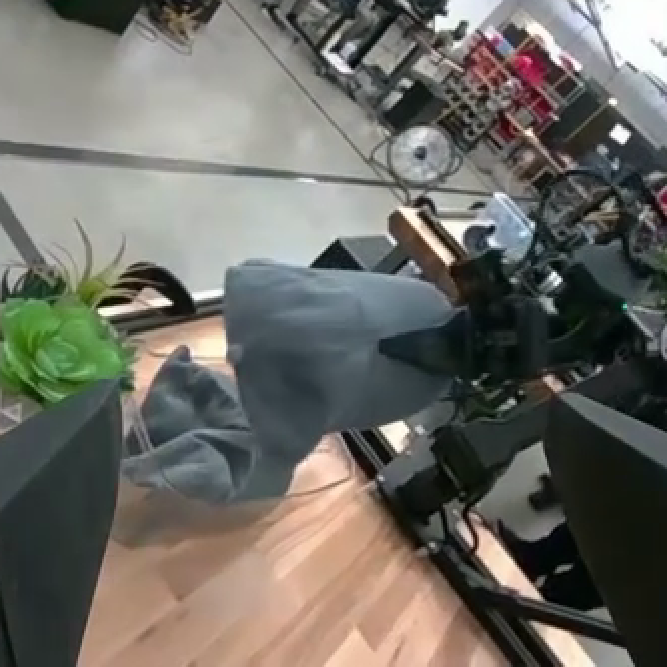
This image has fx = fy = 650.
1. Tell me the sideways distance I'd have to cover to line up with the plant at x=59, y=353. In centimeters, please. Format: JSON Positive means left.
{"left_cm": 19.4}
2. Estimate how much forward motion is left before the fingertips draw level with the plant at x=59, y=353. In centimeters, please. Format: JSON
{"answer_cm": 33.4}
